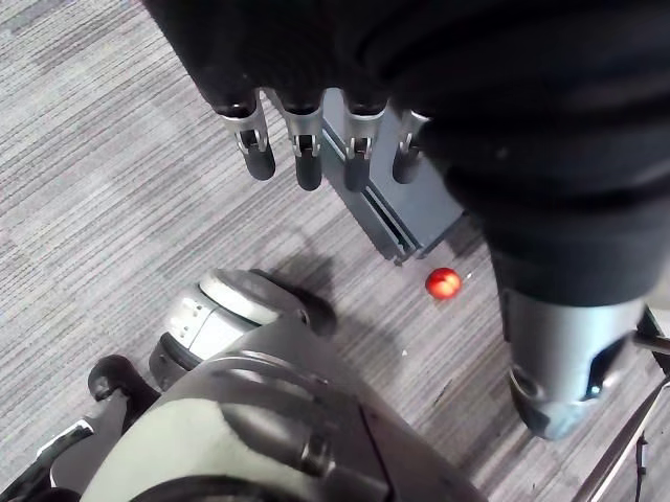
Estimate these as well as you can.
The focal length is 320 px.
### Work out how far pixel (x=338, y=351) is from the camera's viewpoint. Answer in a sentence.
Relative to the camera, pixel (x=338, y=351) sits at a depth of 58.4 centimetres.

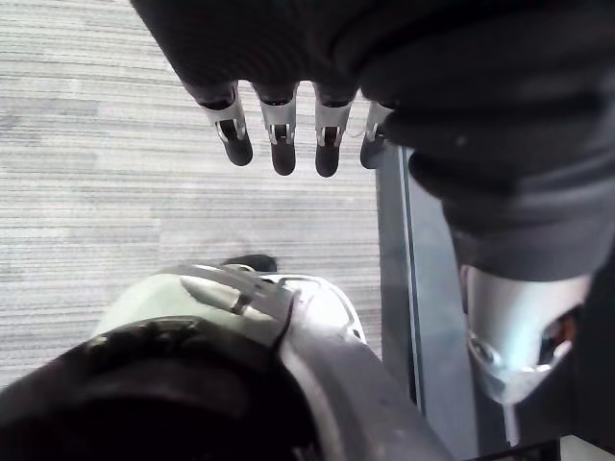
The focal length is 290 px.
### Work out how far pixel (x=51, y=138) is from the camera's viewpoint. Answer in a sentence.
Relative to the camera, pixel (x=51, y=138) sits at a depth of 55.0 centimetres.

